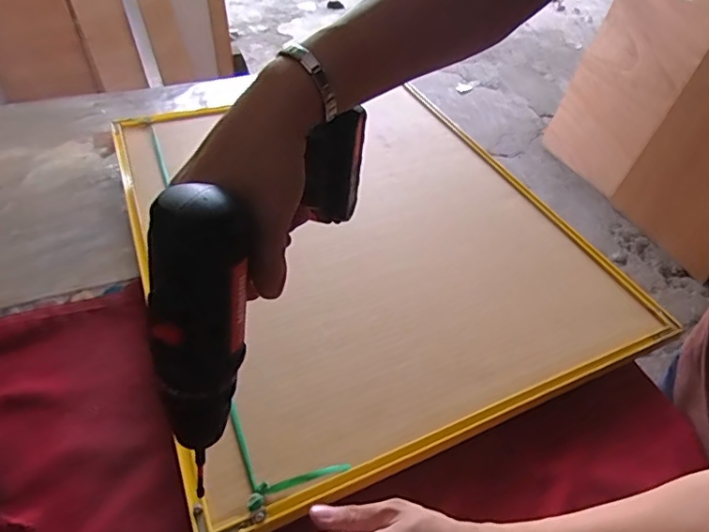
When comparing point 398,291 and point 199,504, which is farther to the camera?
point 398,291

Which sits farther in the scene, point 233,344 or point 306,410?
point 306,410

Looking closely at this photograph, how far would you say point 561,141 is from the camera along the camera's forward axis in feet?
7.230

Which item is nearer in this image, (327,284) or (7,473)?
(7,473)

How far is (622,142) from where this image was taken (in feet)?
6.776

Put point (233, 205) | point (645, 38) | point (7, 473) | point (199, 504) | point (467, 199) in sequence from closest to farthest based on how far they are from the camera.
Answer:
point (233, 205)
point (199, 504)
point (7, 473)
point (467, 199)
point (645, 38)

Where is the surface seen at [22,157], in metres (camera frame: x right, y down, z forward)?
(-0.480, -0.161, 0.854)

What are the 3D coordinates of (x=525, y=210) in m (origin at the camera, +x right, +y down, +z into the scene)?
(0.239, -0.077, 0.705)

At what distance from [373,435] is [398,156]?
1.534 feet

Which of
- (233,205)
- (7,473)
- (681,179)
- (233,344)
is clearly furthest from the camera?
(681,179)

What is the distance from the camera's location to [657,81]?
2.011m

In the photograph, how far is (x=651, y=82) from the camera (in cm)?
202.4

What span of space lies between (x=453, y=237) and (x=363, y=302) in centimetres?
16.6

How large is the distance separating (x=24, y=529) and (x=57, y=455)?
0.058m

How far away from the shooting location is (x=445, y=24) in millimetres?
347

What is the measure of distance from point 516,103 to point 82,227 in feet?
7.927

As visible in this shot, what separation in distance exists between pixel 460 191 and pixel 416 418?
1.273ft

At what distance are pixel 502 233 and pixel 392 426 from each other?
320 mm

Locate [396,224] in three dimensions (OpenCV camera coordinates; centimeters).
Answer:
(5.8, -5.5, 69.1)

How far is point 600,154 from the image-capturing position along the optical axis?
2.108 m

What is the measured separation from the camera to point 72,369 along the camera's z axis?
550 millimetres

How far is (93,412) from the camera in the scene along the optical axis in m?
0.512

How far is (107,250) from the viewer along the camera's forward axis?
2.232 feet
